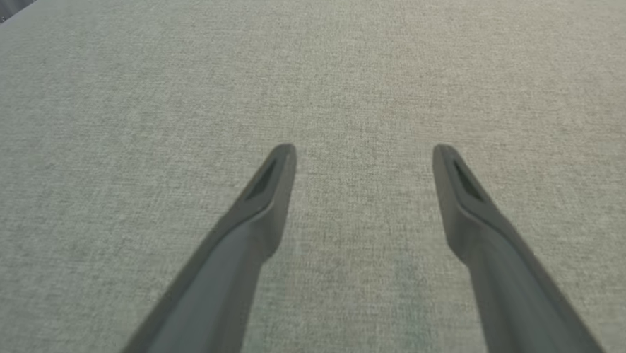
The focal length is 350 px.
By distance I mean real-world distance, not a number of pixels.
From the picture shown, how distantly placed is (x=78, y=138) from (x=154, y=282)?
8.9cm

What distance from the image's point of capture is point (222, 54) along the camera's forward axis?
0.209 m

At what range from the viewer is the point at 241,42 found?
0.710ft

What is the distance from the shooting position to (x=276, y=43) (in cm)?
21.4

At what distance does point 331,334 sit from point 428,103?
0.120 m

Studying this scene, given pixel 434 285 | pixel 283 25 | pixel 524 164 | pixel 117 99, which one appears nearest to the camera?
pixel 434 285

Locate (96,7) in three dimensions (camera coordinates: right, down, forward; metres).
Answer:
(-0.161, -0.125, 0.258)

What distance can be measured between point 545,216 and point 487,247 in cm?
8.5

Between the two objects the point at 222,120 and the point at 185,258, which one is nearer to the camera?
the point at 185,258

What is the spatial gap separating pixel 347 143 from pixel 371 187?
27 millimetres

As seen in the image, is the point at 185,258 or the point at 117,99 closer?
the point at 185,258

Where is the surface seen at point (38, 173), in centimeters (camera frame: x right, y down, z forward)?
(-12.0, -0.2, 16.3)

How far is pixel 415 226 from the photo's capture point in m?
0.137

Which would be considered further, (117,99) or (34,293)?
(117,99)

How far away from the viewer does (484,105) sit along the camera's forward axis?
17.4 cm

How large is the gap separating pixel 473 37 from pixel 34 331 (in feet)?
0.857

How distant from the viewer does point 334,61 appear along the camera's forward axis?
0.200m

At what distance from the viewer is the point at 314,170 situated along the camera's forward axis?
0.154 m

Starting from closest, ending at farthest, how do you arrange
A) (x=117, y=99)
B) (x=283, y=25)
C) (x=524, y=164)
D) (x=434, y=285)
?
(x=434, y=285) → (x=524, y=164) → (x=117, y=99) → (x=283, y=25)

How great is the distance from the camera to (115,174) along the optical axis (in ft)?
0.522

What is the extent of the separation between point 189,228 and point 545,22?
268mm

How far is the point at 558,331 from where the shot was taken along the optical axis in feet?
0.186

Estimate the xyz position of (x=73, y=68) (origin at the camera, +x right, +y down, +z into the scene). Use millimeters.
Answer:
(-140, -64, 210)
